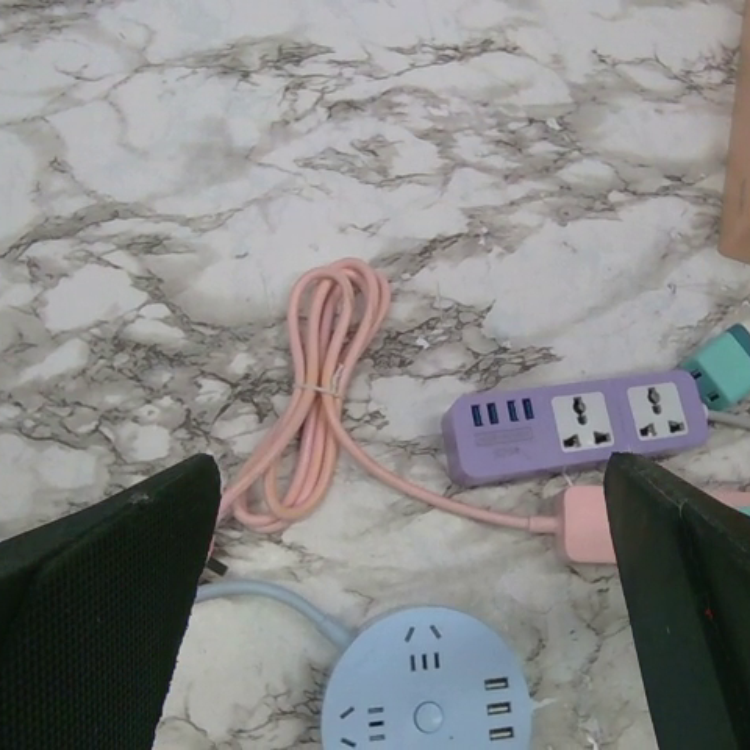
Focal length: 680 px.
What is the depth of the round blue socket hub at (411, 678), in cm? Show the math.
Physical size ≈ 10.0 cm
Edge pixels: (330, 678), (524, 678)
Size in the image = 524 − 330 = 194 px
Distance = focal length × physical size ÷ size in the image = 680 × 10.0 ÷ 194 = 35.1 cm
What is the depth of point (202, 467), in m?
0.138
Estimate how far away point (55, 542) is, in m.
0.092
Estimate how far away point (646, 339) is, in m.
0.462
